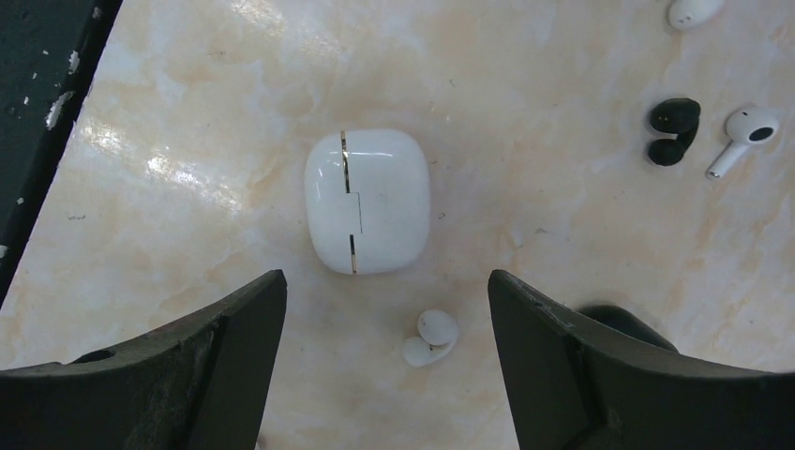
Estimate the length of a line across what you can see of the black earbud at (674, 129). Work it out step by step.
Actual size ≈ 2.7 cm
Edges: (673, 164), (675, 99)
Apparent size = √((675 - 673)² + (164 - 99)²) = 65 px
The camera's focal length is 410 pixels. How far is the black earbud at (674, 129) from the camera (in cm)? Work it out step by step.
Depth = focal length × actual size / apparent size = 410 × 2.7 / 65 = 17.0 cm
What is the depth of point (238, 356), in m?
0.103
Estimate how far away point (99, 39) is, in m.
0.133
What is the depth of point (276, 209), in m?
0.160
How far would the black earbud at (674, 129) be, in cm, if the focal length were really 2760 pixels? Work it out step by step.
Depth = focal length × actual size / apparent size = 2760 × 2.7 / 65 = 114.6 cm
